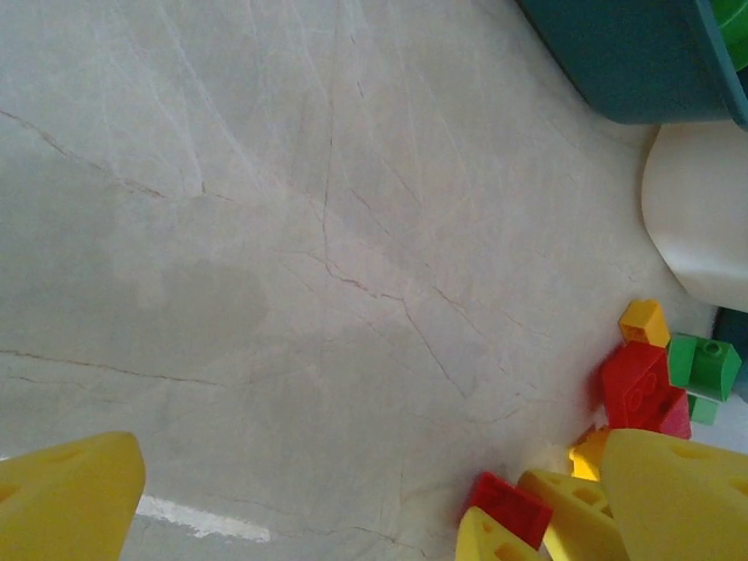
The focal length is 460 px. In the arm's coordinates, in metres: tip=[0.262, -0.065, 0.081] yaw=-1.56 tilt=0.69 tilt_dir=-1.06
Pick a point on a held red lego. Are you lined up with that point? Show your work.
Held red lego: at (512, 505)
Where the gripper would land if lowered straight down: (248, 370)
Gap right in the image ≈ 0.106 m
Gap up in the image ≈ -0.076 m
Image right, in the arm's axes = (cos(yaw), sin(yaw)) = (cos(-1.56), sin(-1.56)) = (0.011, -1.000)
Image up, in the arm's axes = (-sin(yaw), cos(yaw)) = (1.000, 0.011)
Move = gap right * image right + gap up * image up = 0.106 * (0.011, -1.000) + (-0.076) * (1.000, 0.011) = (-0.075, -0.107) m
New position = tip + move = (0.262, -0.065) + (-0.075, -0.107) = (0.187, -0.172) m
Length of the move = sqrt((-0.075)^2 + (-0.107)^2) = 0.131 m
Lined up (within 0.02 m)? 0.131 >= 0.02, so no
